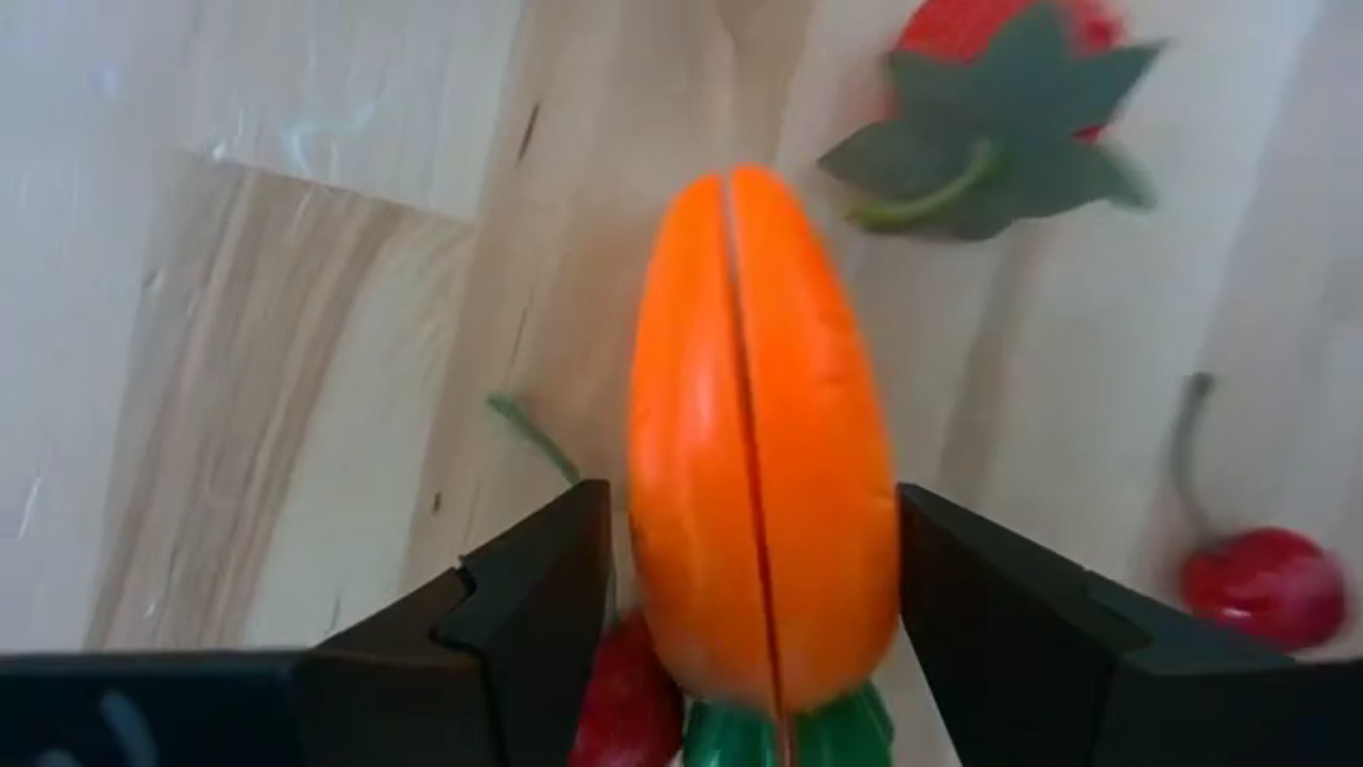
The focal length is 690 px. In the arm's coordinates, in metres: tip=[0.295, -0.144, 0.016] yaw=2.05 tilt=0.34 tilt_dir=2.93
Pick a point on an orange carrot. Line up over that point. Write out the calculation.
Orange carrot: pixel (757, 427)
Going straight down, the gripper lands at: (751, 511)
Error right in the image ≈ -0.006 m
Error up in the image ≈ 0.016 m
Image right, in the arm's axes = (cos(yaw), sin(yaw)) = (cos(2.05), sin(2.05)) = (-0.461, 0.887)
Image up, in the arm's axes = (-sin(yaw), cos(yaw)) = (-0.887, -0.461)
Move = error right × image right + error up × image up = -0.006 × (-0.461, 0.887) + 0.016 × (-0.887, -0.461) = (-0.011, -0.013) m
Goal = tip + move = (0.295, -0.144) + (-0.011, -0.013) = (0.284, -0.157) m
Distance to move = √((-0.011)² + (-0.013)²) = 0.017 m
Lined up before moving (within 0.02 m)? 0.017 < 0.02, so yes
